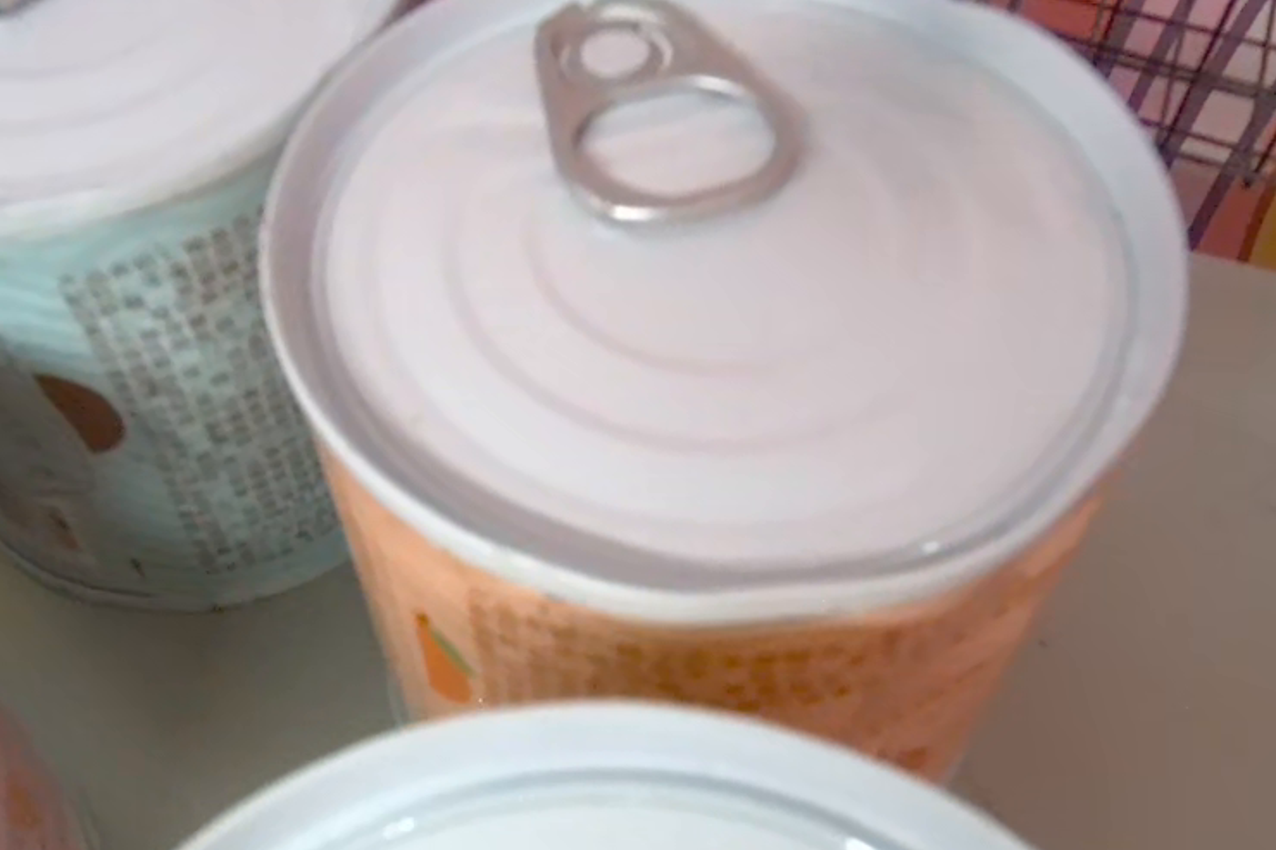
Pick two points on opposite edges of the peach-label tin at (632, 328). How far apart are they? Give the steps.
True size ≈ 7.0 cm
Endpoints: (266, 285), (1158, 391)
Size in pixels = √((1158 - 266)² + (391 - 285)²) = 898 px
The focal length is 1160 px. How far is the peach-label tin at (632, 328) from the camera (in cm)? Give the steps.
Depth = focal length · true size / size in pixels = 1160 · 7.0 / 898 = 9.0 cm
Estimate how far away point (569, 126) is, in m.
0.105
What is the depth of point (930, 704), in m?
0.102
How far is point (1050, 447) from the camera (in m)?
0.085
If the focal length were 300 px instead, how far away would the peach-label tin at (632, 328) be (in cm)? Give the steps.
Depth = focal length · true size / size in pixels = 300 · 7.0 / 898 = 2.3 cm
